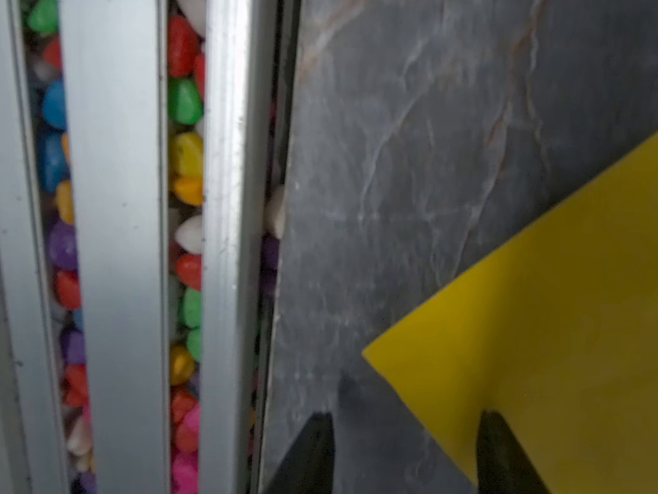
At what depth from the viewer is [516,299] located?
89 millimetres

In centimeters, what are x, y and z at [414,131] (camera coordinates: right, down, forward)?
(1.7, -2.1, 8.0)

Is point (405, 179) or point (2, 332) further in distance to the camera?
point (2, 332)

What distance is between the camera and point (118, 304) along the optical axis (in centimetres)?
11.5

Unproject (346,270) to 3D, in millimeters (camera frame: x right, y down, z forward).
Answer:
(5, 4, 95)

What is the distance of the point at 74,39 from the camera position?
0.301ft

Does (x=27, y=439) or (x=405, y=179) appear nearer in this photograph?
(x=405, y=179)

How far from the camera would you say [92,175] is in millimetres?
103

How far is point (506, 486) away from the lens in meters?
0.072

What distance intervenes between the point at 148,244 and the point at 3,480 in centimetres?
8.3

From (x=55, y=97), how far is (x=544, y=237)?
0.106 metres

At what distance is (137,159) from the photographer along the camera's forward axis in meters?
0.099

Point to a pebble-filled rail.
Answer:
[116, 156]

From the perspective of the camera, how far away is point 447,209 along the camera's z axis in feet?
0.279

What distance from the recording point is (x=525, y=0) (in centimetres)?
6.7

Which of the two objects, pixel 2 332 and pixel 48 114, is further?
pixel 2 332

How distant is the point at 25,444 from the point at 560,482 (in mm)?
142

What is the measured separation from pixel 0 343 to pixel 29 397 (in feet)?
0.055
